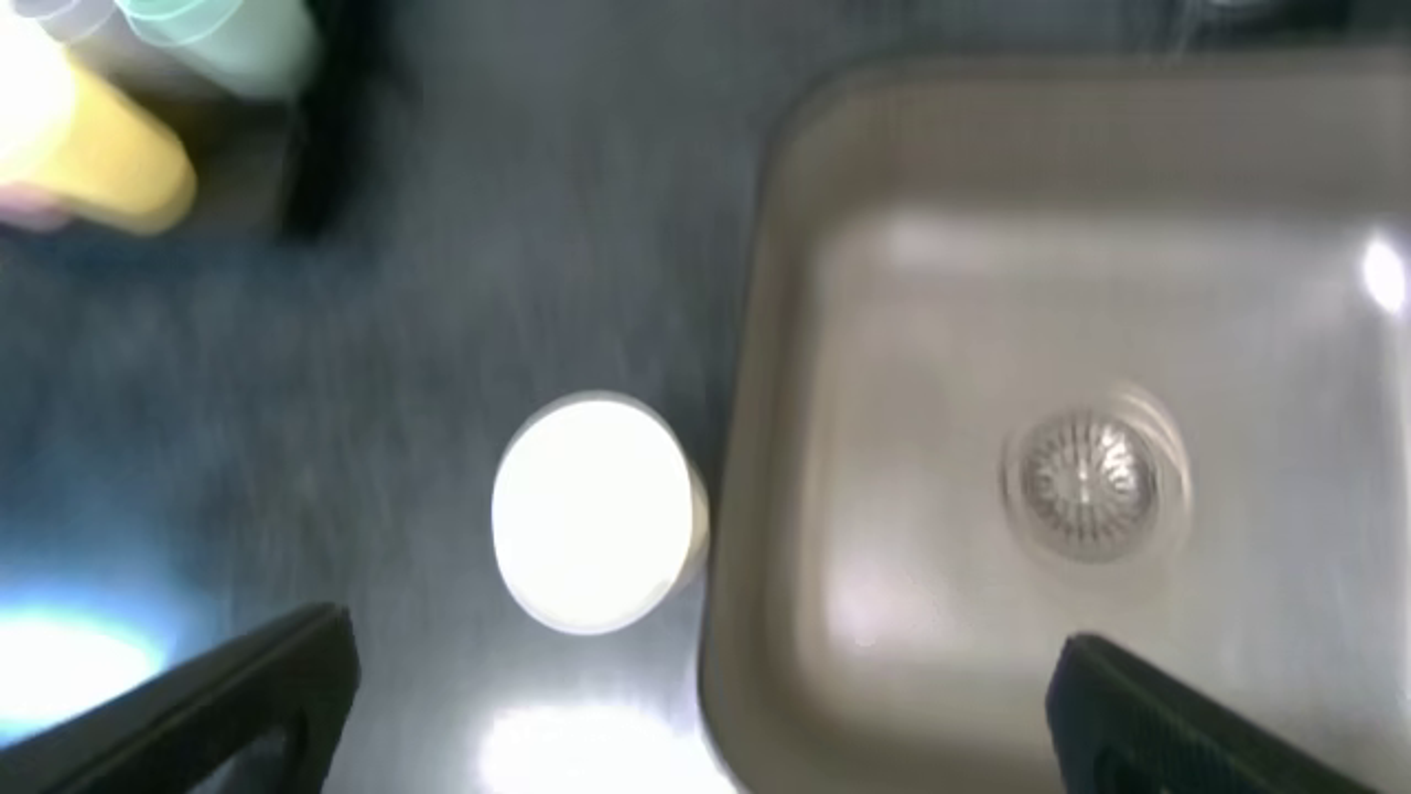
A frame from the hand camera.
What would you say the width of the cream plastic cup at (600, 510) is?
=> roughly 8.0 centimeters
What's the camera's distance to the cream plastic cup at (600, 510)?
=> roughly 26.4 centimeters
